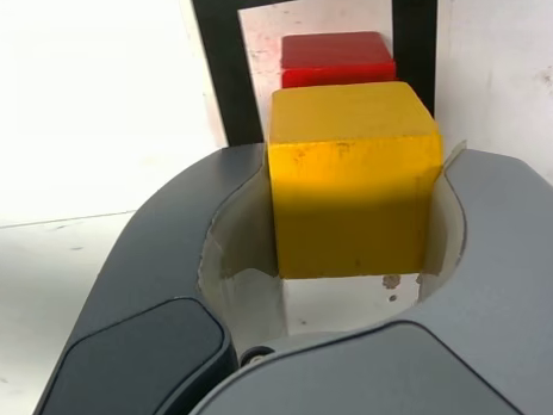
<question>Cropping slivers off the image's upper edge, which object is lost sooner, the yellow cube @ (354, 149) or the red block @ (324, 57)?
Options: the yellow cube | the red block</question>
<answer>the red block</answer>
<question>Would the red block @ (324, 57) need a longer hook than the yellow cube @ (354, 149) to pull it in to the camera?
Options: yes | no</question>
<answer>yes</answer>
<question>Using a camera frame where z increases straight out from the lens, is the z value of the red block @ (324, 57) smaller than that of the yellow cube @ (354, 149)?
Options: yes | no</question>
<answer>no</answer>
